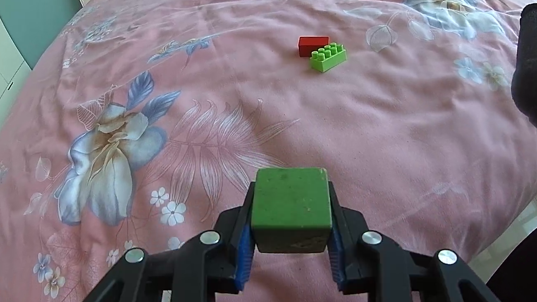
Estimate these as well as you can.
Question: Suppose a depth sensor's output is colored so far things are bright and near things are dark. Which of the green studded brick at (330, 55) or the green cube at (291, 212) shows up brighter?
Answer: The green studded brick.

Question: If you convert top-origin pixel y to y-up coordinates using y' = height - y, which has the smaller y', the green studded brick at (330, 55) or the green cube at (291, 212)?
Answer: The green cube.

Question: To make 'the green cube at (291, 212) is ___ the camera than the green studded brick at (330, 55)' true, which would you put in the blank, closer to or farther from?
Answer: Closer to.

